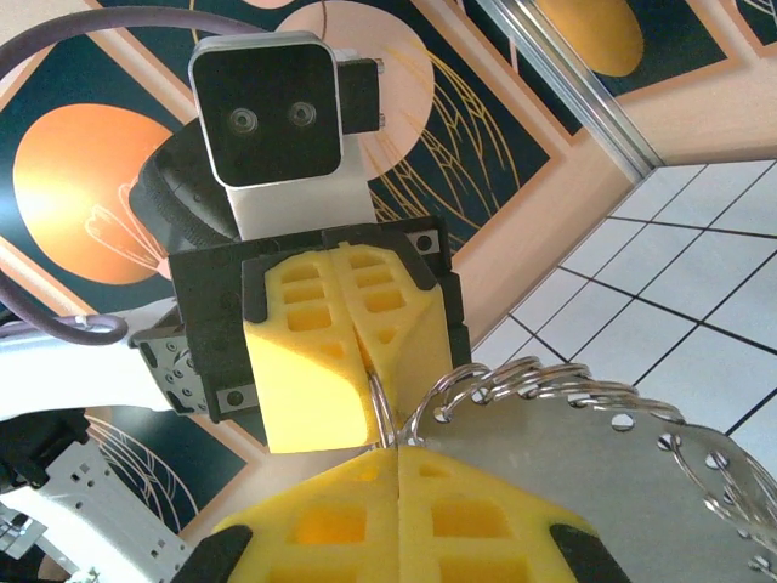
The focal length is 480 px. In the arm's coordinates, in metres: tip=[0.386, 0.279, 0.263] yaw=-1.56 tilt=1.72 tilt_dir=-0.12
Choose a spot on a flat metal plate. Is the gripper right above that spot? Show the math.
Flat metal plate: at (607, 486)
Spot straight below the gripper: below the image
Gap right in the image ≈ 0.025 m
Gap up in the image ≈ 0.018 m
Image right, in the arm's axes = (cos(yaw), sin(yaw)) = (cos(-1.56), sin(-1.56)) = (0.011, -1.000)
Image up, in the arm's axes = (-sin(yaw), cos(yaw)) = (1.000, 0.011)
Move = gap right * image right + gap up * image up = 0.025 * (0.011, -1.000) + 0.018 * (1.000, 0.011) = (0.018, -0.025) m
Goal = tip + move = (0.386, 0.279) + (0.018, -0.025) = (0.404, 0.254) m
Length of the move = sqrt(0.018^2 + (-0.025)^2) = 0.031 m
Lined up (within 0.02 m)? 0.031 >= 0.02, so no
